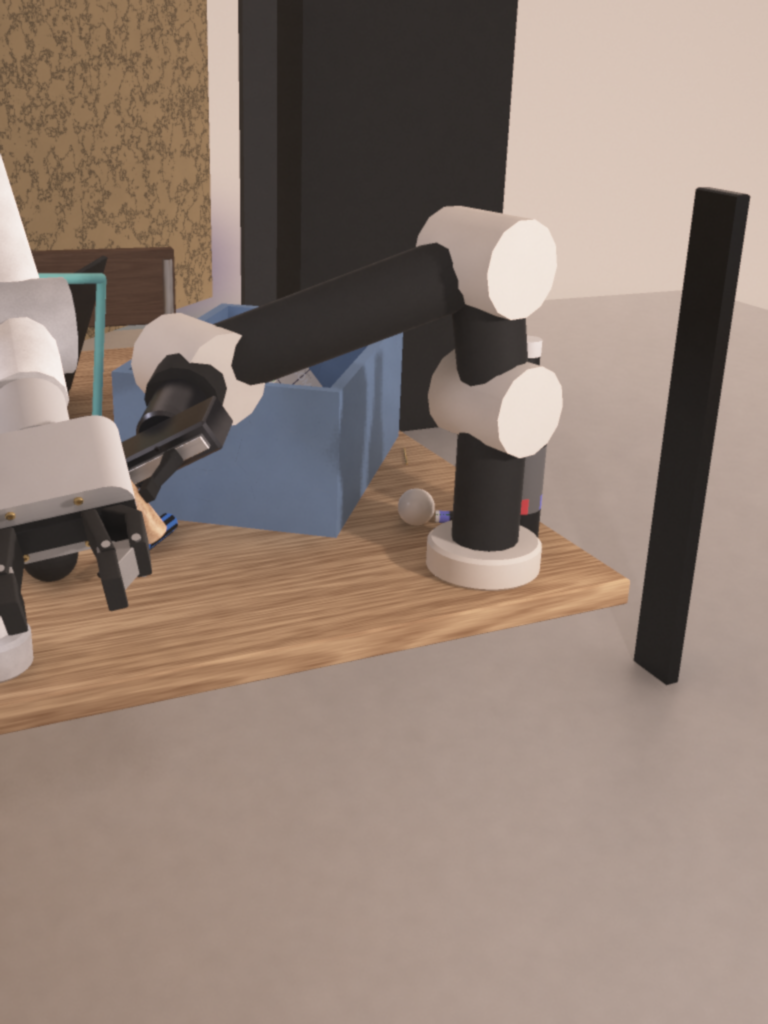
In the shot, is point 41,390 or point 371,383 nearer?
point 41,390

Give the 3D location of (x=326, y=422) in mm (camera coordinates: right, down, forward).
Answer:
(-62, -97, 1269)

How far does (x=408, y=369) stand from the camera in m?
4.397

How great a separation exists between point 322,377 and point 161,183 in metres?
4.701

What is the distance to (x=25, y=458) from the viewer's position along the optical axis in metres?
0.607

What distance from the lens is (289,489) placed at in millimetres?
1307

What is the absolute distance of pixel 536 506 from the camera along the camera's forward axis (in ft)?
4.268

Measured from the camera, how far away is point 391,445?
5.294 ft

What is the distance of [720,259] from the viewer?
240.8 centimetres

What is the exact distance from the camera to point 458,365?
115.7cm

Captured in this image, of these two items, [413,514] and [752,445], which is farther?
[752,445]

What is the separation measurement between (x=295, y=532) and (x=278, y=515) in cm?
2.7

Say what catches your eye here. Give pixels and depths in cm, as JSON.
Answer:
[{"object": "ball", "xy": [416, 506], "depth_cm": 133.3}]

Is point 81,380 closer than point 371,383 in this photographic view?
No

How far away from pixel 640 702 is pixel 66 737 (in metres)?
1.283

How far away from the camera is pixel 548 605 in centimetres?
120.4

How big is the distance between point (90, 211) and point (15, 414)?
5.169m

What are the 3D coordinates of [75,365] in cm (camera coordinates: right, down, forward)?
(-18.9, -9.0, 71.7)
